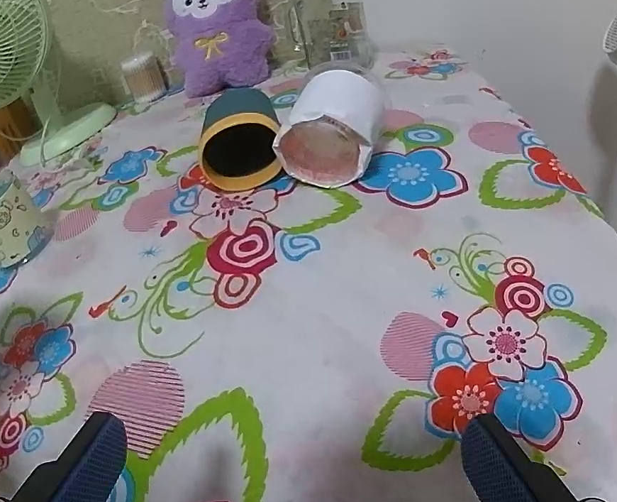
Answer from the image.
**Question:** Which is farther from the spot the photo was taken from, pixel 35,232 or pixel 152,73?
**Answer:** pixel 152,73

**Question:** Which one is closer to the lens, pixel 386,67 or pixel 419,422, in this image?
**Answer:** Pixel 419,422 is nearer.

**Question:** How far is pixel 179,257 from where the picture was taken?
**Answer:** 27.8 cm.

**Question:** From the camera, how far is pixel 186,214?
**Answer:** It's about 31.9 cm away.

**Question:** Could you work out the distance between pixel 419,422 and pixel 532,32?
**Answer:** That's roughly 66.5 cm.

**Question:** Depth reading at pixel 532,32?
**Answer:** Close to 56.8 cm.

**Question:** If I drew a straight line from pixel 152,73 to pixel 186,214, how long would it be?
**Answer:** Roughly 40.3 cm in a straight line.

